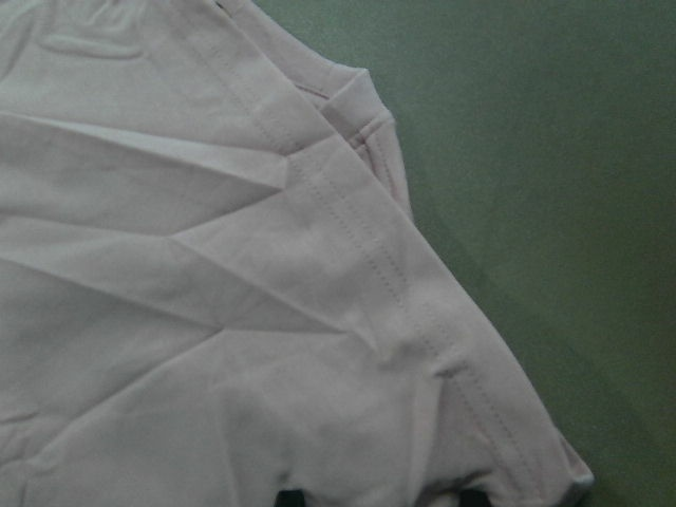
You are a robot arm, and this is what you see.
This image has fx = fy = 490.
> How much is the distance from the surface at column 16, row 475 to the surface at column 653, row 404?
203 millimeters
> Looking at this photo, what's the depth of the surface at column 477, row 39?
186 millimeters
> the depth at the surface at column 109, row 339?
167 millimeters
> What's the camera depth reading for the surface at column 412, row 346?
157 millimeters
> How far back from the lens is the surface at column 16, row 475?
158 millimeters
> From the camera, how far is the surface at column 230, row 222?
173 millimeters
